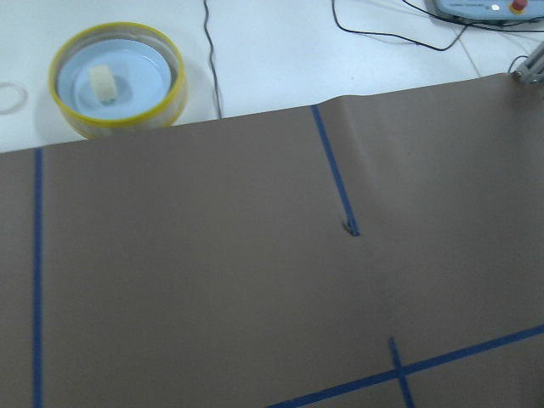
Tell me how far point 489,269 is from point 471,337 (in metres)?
0.097

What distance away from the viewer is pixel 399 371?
0.466 metres

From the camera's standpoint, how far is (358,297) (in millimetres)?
496

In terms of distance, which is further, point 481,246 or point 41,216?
point 481,246

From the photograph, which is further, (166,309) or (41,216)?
(41,216)

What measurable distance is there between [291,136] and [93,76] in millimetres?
336

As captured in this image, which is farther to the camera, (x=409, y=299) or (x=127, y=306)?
(x=409, y=299)

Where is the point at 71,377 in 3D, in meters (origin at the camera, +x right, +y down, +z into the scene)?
(-0.221, 0.190, 0.435)

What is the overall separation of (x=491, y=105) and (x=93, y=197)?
62.3 centimetres

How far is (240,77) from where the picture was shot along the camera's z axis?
0.744 meters

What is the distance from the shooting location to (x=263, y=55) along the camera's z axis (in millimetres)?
771

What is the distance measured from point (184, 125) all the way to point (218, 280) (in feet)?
0.763

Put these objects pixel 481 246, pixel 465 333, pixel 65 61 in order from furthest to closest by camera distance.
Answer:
pixel 65 61, pixel 481 246, pixel 465 333

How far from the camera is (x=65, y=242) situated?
0.491m

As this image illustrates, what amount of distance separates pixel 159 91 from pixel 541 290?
63.9cm

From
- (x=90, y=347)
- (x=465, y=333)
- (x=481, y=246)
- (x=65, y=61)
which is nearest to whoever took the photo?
(x=90, y=347)

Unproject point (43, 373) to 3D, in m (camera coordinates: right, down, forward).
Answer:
(-0.252, 0.186, 0.434)

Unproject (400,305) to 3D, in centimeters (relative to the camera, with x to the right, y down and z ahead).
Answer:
(16.2, 12.6, 49.8)

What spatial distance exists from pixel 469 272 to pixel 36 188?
0.581 m

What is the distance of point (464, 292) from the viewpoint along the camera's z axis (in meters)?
0.512

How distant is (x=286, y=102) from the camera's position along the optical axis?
73.1 cm

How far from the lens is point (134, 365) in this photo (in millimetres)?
446

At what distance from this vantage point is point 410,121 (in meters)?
0.611
